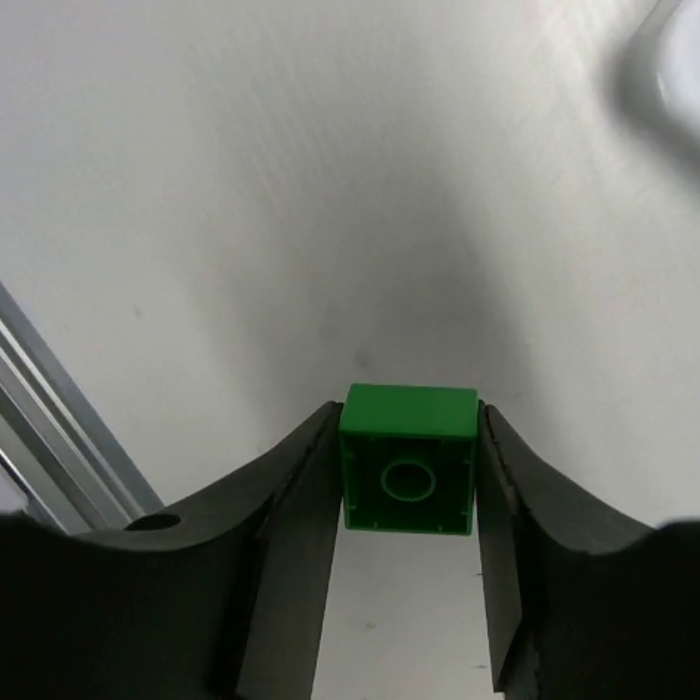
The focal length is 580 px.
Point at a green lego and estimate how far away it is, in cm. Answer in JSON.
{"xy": [407, 439], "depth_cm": 13.0}
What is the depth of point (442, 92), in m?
0.168
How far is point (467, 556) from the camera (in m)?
0.229
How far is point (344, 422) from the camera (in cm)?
12.9
